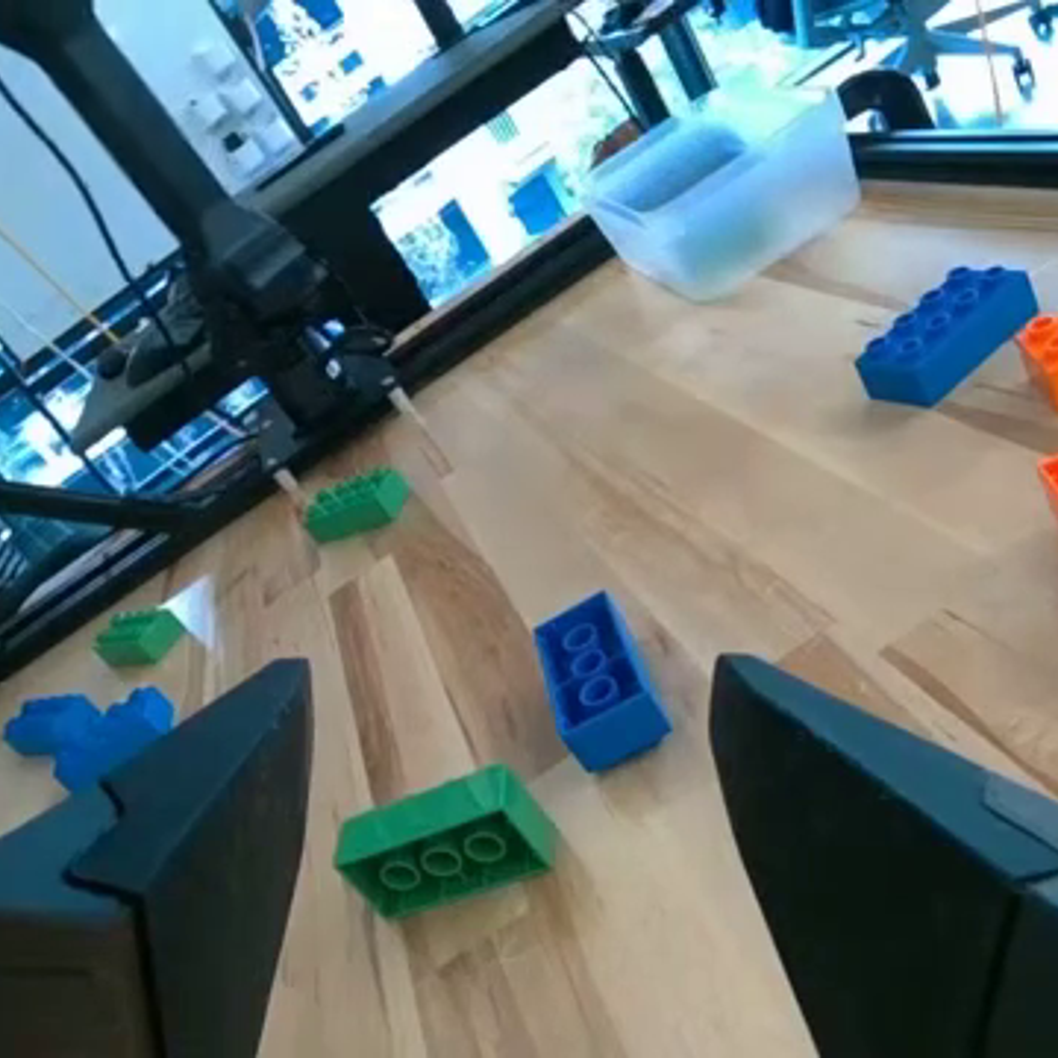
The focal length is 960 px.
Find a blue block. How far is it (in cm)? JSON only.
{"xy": [921, 357], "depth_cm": 37.2}
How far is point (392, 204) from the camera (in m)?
1.069
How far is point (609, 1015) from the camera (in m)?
0.253
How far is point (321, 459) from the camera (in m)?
0.747
